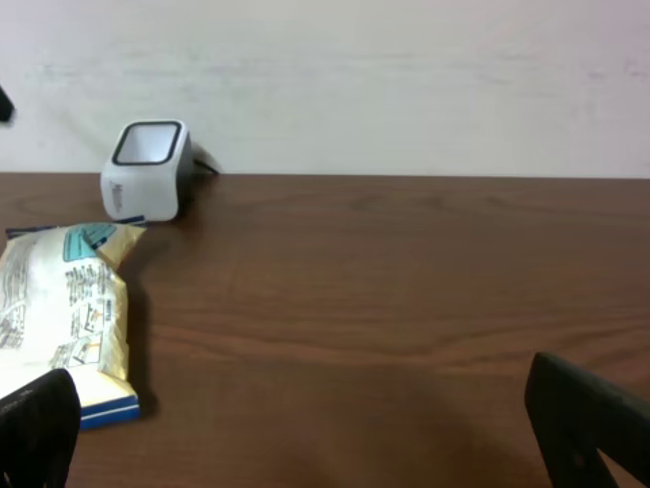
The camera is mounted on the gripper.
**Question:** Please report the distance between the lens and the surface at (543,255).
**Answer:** Roughly 44.1 cm from the viewpoint.

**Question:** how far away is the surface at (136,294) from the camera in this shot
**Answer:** 38.3 cm from the camera.

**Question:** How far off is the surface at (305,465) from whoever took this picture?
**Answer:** 25.2 cm.

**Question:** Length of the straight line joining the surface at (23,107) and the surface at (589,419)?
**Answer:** It comes to 71.3 cm.

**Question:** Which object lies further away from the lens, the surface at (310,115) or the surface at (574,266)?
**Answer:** The surface at (310,115), by depth.

